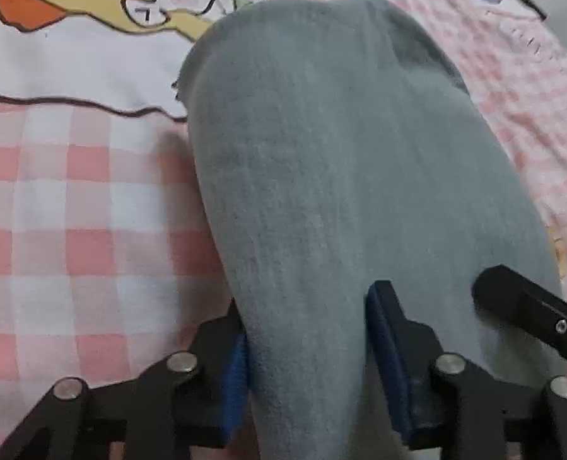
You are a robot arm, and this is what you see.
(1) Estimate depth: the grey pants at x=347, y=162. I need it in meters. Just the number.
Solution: 0.122
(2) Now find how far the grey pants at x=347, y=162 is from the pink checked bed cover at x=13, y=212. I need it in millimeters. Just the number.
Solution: 115
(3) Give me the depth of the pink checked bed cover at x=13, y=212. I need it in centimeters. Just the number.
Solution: 10.9
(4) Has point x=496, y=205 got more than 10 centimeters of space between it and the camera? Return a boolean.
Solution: True
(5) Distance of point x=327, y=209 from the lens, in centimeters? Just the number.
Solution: 11.0
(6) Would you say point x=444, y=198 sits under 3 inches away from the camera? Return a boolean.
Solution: False
